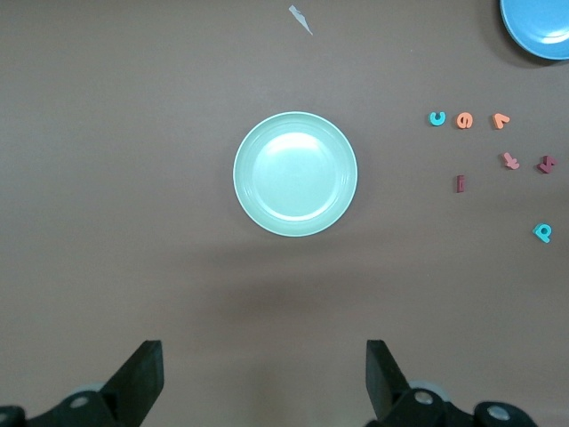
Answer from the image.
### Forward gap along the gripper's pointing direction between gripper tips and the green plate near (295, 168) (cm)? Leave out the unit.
41

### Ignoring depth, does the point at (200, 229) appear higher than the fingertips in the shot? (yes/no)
yes

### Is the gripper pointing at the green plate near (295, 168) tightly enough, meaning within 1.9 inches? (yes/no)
no

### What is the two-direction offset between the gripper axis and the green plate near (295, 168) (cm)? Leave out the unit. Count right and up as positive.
[2, 11]

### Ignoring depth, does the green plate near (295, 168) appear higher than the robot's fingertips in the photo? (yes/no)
yes

